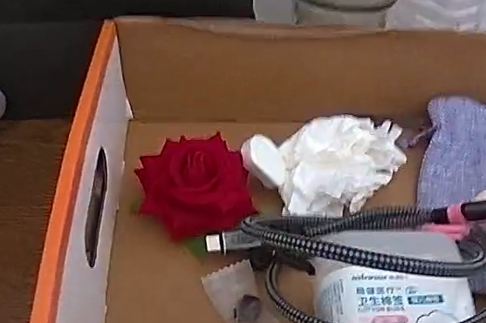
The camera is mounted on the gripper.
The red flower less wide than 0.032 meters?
no

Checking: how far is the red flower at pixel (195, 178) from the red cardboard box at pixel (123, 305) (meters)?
approx 0.069 meters

